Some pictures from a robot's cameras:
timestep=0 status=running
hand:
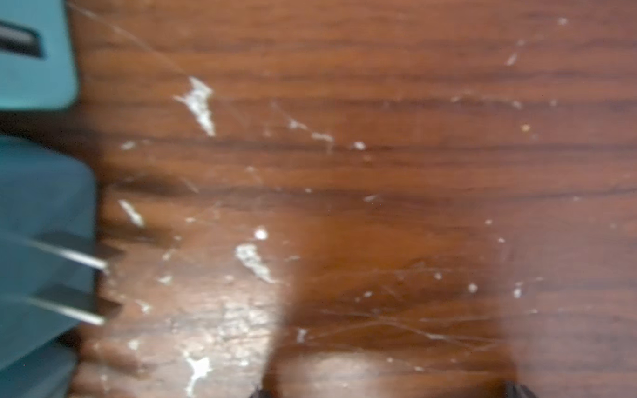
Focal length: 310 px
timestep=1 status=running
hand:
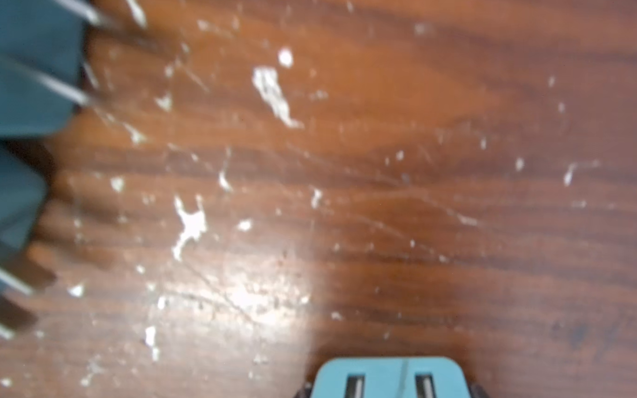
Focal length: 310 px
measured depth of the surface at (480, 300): 79 mm
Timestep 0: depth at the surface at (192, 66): 82 mm
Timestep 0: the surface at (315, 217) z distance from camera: 84 mm
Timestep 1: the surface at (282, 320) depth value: 91 mm
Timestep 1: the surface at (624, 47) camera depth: 62 mm
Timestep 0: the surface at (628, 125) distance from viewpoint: 65 mm
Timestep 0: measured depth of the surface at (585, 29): 64 mm
